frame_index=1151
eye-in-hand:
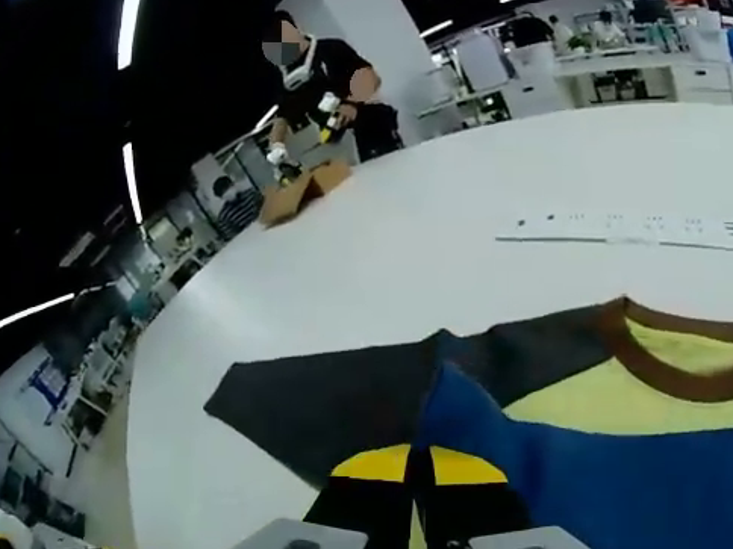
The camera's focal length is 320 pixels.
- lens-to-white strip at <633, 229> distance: 21.8 cm
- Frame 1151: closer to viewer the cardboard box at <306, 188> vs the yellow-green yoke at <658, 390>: the yellow-green yoke
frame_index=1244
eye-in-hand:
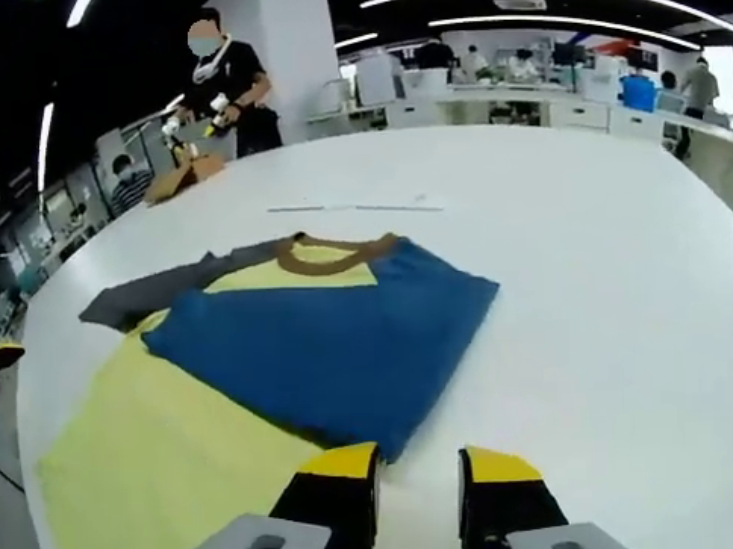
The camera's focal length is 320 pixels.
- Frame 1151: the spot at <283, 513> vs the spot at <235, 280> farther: the spot at <235, 280>
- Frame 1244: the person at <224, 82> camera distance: 120.9 cm
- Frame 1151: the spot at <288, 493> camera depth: 19.3 cm
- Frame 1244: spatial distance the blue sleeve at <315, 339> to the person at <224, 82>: 152.3 cm
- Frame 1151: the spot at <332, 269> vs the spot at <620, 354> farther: the spot at <332, 269>
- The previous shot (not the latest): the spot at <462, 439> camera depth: 10.8 cm
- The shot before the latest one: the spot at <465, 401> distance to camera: 11.5 cm
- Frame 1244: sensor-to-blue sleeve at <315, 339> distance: 21.5 cm
